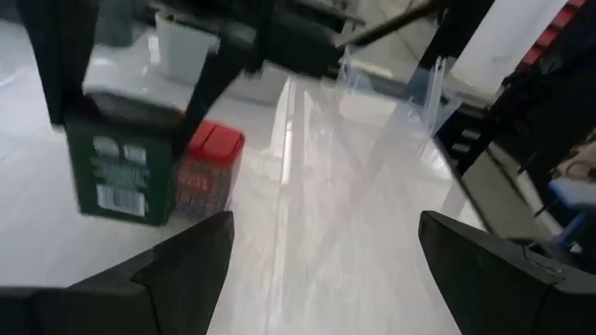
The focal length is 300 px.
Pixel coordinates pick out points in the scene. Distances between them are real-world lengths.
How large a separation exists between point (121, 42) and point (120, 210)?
37.4cm

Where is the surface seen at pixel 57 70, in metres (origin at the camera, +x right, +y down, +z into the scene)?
(-0.117, -0.048, 0.143)

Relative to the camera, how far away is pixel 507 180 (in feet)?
8.03

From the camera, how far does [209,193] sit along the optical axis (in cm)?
24.0

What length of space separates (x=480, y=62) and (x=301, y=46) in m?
4.20

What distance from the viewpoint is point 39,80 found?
1.138 ft

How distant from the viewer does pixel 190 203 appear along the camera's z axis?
25.0 cm

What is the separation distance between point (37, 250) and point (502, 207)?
2488mm

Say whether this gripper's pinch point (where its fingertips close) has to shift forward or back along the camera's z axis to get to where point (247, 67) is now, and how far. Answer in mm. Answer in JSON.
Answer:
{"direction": "forward", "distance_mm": 37}

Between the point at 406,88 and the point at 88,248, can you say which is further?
the point at 406,88

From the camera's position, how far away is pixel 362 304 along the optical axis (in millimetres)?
257

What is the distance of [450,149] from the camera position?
72.1 centimetres

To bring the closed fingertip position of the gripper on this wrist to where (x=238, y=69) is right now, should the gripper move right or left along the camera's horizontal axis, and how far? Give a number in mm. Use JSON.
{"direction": "left", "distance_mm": 40}

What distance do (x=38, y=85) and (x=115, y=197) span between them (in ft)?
0.87

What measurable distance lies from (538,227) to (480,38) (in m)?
2.37

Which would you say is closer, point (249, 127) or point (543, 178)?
point (249, 127)

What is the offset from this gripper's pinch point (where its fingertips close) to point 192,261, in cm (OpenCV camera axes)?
(-3.7, 0.4, -3.5)

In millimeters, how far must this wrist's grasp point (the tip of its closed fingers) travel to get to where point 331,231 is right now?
205

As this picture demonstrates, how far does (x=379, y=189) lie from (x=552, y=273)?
32.8 cm

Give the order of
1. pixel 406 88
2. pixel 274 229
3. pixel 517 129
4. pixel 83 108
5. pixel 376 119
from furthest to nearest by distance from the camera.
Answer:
pixel 517 129, pixel 406 88, pixel 376 119, pixel 274 229, pixel 83 108

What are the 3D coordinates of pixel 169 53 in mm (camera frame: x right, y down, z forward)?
(-175, -156, 400)

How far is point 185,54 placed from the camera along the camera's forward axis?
15.73 inches

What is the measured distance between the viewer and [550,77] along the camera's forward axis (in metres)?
0.63

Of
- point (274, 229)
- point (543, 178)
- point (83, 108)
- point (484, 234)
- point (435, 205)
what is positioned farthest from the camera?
point (543, 178)

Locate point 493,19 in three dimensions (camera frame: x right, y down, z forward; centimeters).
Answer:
(212.3, -167.1, 329.3)

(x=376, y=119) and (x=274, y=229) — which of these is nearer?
(x=274, y=229)

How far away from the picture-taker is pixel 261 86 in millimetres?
436
